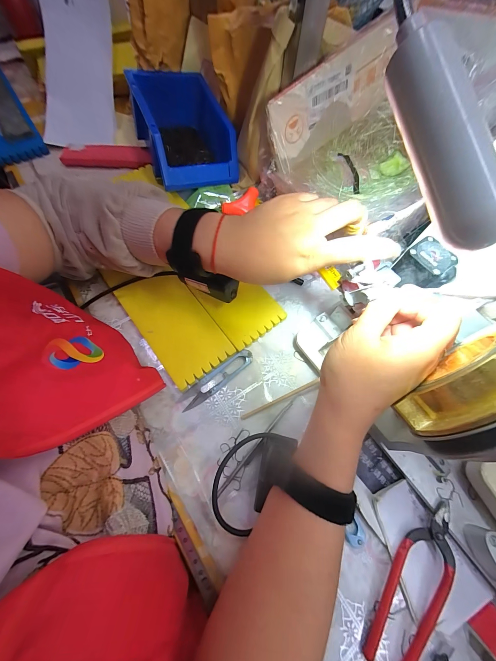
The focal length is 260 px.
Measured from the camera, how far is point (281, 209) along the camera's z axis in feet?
0.756

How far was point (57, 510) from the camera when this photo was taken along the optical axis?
175 mm

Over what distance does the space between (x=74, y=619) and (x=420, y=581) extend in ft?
0.947

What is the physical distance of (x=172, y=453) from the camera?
28.3cm

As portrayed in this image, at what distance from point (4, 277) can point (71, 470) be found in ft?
0.520

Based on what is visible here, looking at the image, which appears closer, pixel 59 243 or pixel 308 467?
pixel 308 467

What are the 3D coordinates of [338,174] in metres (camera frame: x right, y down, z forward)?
(0.131, -0.227, 0.384)

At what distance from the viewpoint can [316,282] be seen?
1.245 ft

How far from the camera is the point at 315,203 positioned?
23.6cm

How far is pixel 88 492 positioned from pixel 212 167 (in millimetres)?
434

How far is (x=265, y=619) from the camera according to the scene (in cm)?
17.3

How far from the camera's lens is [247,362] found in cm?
32.2

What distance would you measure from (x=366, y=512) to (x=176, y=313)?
30.0 centimetres

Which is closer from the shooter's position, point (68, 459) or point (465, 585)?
point (68, 459)

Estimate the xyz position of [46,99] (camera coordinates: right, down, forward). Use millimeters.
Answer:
(-372, -426, 487)

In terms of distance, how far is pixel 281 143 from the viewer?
326mm

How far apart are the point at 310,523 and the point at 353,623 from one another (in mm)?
158

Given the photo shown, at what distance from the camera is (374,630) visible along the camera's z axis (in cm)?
23.9

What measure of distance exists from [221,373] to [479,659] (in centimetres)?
35.3

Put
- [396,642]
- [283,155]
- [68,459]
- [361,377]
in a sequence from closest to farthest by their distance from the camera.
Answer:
[361,377]
[68,459]
[396,642]
[283,155]

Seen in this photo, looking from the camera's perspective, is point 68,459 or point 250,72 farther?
point 250,72

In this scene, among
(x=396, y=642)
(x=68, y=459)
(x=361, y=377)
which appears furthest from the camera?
(x=396, y=642)

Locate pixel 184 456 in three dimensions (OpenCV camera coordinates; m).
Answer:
(-0.068, 0.134, 0.282)
